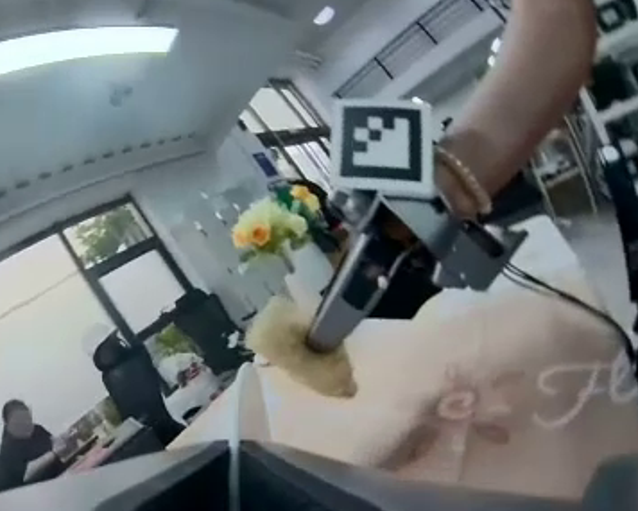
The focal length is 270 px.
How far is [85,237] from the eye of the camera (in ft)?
6.80

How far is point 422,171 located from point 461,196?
4.3 cm

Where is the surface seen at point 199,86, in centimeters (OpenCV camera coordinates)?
(-109.1, -178.6, 245.8)

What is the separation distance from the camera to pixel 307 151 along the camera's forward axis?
411.8cm

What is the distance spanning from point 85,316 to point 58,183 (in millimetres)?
1326

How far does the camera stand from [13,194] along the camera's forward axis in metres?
1.45

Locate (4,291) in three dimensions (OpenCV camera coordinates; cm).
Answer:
(-270.7, 18.0, 134.9)

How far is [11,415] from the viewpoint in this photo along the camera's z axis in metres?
0.72

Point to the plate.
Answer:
[250, 415]

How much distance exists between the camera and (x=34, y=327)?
1.45m

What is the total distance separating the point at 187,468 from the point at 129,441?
313 mm

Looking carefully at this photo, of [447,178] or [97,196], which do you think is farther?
[97,196]

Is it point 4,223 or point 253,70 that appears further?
point 253,70

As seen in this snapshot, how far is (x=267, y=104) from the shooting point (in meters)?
3.97

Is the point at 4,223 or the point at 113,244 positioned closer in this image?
the point at 4,223

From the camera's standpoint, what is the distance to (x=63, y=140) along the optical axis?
163.6 cm

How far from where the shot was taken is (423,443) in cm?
19.2

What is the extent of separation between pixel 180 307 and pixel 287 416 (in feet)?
7.37
